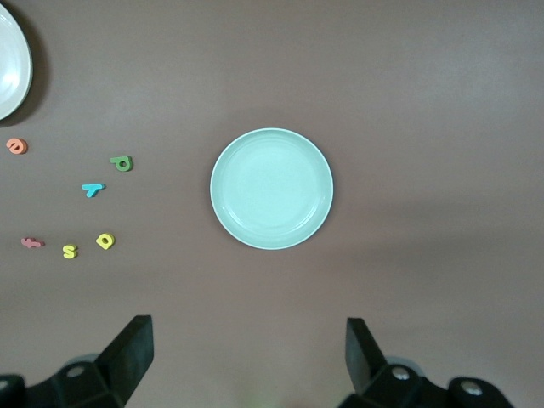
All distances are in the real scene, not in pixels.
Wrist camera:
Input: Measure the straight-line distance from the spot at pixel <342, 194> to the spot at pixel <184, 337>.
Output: My estimate is 39.3 cm.
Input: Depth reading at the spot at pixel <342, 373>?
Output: About 62.4 cm from the camera.
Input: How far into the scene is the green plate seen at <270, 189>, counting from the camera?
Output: About 55.1 cm.
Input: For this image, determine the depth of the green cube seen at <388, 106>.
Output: I don't see a green cube.
